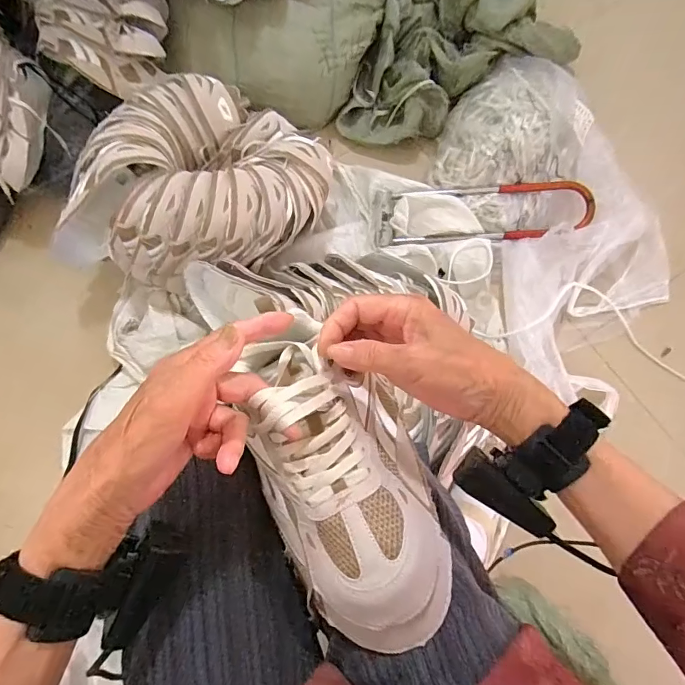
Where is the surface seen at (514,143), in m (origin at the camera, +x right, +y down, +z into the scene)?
(0.305, -0.353, 0.782)

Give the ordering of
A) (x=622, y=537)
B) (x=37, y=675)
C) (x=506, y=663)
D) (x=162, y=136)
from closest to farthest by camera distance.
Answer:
(x=37, y=675)
(x=622, y=537)
(x=506, y=663)
(x=162, y=136)

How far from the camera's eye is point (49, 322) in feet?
2.737

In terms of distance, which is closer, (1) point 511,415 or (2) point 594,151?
(1) point 511,415

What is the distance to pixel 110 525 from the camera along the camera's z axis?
24.6 cm

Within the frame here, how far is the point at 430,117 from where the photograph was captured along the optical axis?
0.846 metres

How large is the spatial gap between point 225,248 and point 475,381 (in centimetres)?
53.3

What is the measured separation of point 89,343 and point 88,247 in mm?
180

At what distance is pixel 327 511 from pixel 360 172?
0.731 meters

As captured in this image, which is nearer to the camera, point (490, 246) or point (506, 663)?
point (506, 663)

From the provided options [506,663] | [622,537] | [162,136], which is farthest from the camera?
[162,136]

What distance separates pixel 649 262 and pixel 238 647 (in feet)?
2.800

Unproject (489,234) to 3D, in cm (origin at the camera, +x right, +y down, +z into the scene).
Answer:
(27.2, -19.9, 81.2)

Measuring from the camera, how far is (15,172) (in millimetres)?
813

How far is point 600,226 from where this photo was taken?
746mm

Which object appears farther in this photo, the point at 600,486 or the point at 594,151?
the point at 594,151

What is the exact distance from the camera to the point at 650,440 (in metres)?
0.666

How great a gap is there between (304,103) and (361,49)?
0.482 feet

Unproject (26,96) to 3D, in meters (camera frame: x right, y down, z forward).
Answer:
(-0.586, -0.456, 0.818)

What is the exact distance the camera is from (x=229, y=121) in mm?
803

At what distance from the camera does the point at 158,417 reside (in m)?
0.240

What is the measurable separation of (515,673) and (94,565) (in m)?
0.285

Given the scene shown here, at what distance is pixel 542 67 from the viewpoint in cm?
81.9
